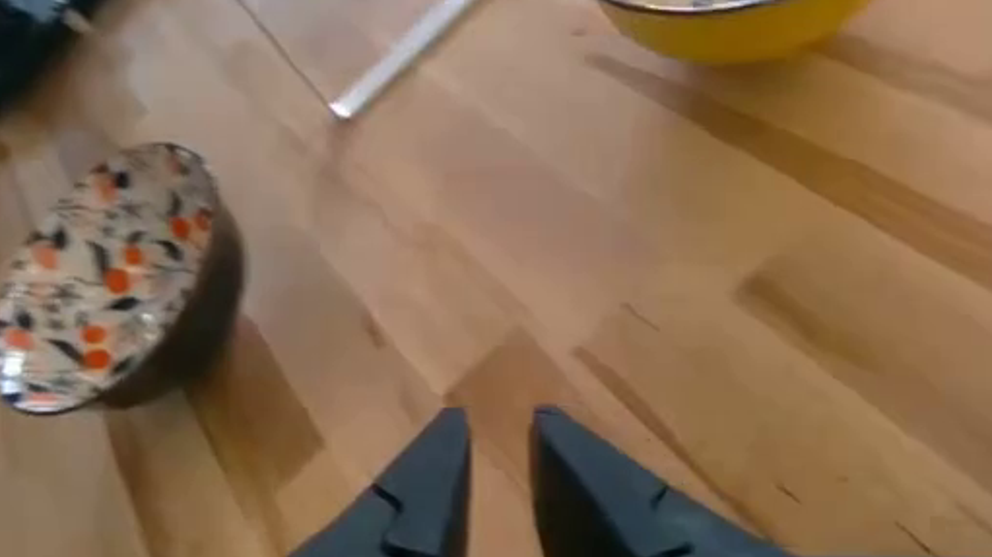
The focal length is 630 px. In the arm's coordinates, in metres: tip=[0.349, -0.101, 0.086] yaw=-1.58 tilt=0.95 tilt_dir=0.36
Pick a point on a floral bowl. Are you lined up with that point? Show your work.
Floral bowl: at (103, 282)
Going straight down, the gripper lands at: (629, 525)
Offset right in the picture: about -0.220 m
Offset up in the picture: about 0.123 m
Picture right, in the arm's axes = (cos(yaw), sin(yaw)) = (cos(-1.58), sin(-1.58)) = (-0.009, -1.000)
Picture up, in the arm's axes = (-sin(yaw), cos(yaw)) = (1.000, -0.009)
Move = offset right * picture right + offset up * picture up = -0.220 * (-0.009, -1.000) + 0.123 * (1.000, -0.009) = (0.125, 0.219) m
New position = tip + move = (0.349, -0.101) + (0.125, 0.219) = (0.474, 0.118) m
Length of the move = sqrt(0.125^2 + 0.219^2) = 0.252 m
Lined up (within 0.02 m)? 0.252 >= 0.02, so no
